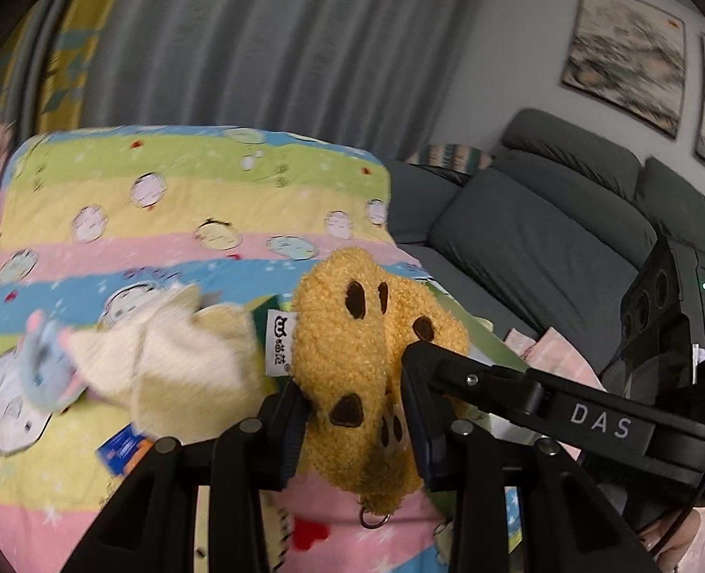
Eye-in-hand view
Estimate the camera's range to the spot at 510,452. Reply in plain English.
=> The z-distance from the camera to the spot at 510,452 is 6.5 cm.
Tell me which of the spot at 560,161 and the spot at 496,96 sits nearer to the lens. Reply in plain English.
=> Measured from the camera, the closer of the spot at 560,161 and the spot at 496,96 is the spot at 560,161.
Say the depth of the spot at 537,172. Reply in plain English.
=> From the lens, the spot at 537,172 is about 81.6 cm away.
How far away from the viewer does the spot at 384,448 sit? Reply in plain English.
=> As far as I can tell, the spot at 384,448 is 10.0 cm from the camera.
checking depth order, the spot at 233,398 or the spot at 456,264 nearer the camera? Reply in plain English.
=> Between the spot at 233,398 and the spot at 456,264, the one that comes first in depth is the spot at 233,398.
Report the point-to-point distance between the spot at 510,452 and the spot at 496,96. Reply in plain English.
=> The vector from the spot at 510,452 to the spot at 496,96 has a length of 154.1 cm.
